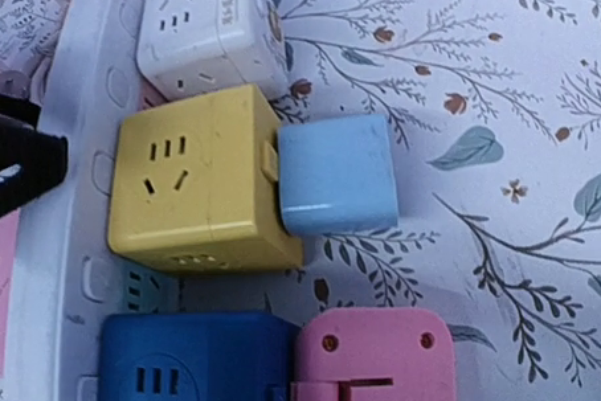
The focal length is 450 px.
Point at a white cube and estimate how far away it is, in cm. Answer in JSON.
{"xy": [212, 29], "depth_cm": 17.9}
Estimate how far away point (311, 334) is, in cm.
14.2
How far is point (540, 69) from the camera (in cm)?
17.5
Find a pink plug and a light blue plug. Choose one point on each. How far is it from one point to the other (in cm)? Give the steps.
Pink plug: pixel (375, 393), depth ≈ 13.1 cm
Light blue plug: pixel (336, 174), depth ≈ 15.7 cm
Difference in the image plane ≈ 7.1 cm
Depth difference = 15.7 − 13.1 = 2.6 cm
Distance = √(difference in the image plane² + depth difference²) = √(7.1² + 2.6²) = 7.6 cm
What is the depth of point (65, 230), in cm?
14.5
